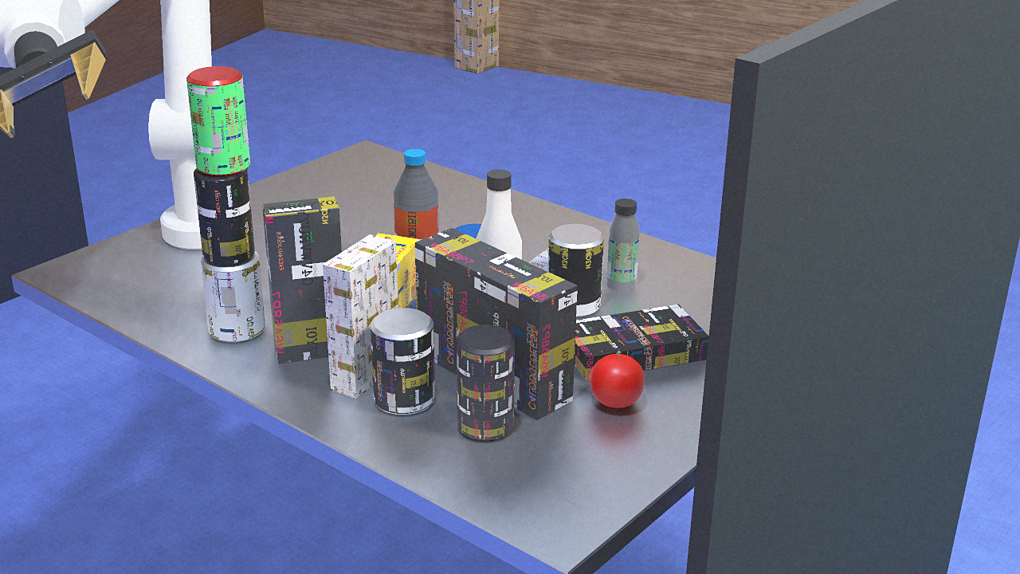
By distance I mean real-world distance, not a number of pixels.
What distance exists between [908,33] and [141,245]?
4.011ft

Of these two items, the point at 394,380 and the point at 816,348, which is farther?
the point at 394,380

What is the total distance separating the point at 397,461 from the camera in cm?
143.6

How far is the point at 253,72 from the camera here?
4783 millimetres

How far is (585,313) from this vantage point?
1.734 m

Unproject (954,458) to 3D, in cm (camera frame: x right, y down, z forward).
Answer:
(58.7, 22.7, 168.7)

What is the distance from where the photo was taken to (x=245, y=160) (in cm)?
157.3

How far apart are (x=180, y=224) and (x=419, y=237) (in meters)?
0.385

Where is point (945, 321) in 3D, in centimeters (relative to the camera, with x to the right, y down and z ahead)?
(50.0, 4.0, 146.6)

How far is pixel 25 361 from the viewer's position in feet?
9.558

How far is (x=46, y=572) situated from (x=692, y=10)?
299.9 centimetres

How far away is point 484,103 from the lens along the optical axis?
450.4 centimetres

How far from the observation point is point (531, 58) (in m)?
4.797

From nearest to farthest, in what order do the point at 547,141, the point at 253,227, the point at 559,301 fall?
the point at 559,301
the point at 253,227
the point at 547,141

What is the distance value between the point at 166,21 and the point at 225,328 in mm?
477

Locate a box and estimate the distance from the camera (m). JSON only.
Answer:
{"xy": [300, 273], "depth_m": 1.574}

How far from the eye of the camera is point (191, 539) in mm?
2359

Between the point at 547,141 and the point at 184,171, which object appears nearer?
the point at 184,171
